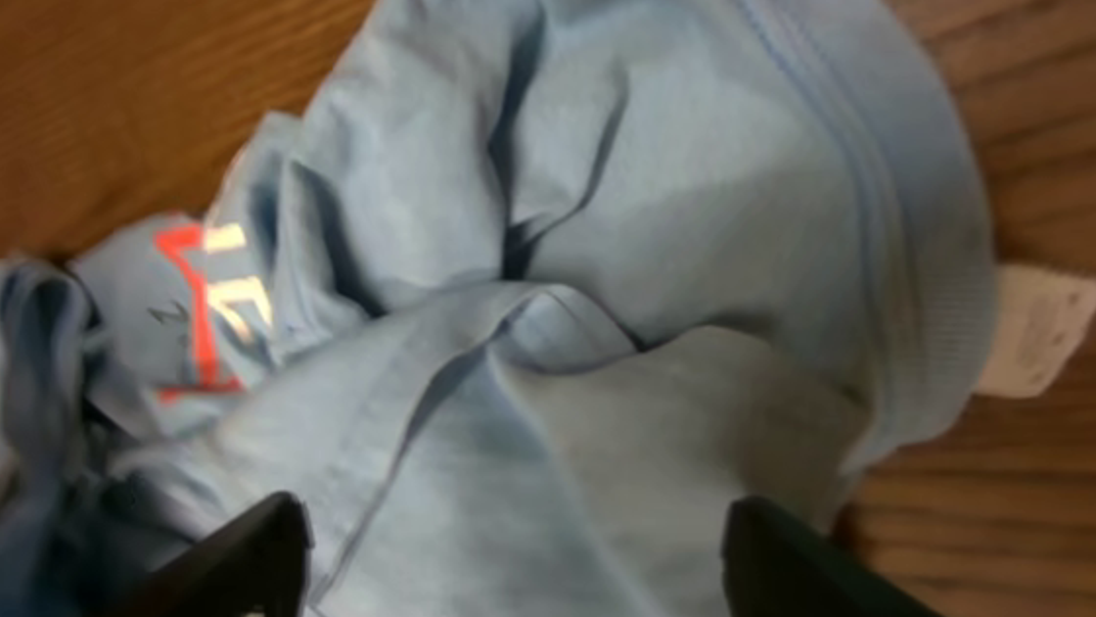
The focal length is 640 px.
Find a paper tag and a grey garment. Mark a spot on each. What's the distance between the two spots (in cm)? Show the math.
Paper tag: at (1050, 298), depth ≈ 12.9 cm
Grey garment: at (570, 294), depth ≈ 15.8 cm
Offset across the image ≈ 9.6 cm
Depth offset = 15.8 − 12.9 = 2.9 cm
Straight-line distance = √(offset across the image² + depth offset²) = √(9.6² + 2.9²) = 10.0 cm
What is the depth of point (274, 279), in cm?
16.2
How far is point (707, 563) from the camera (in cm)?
13.4
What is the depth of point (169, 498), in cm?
26.2
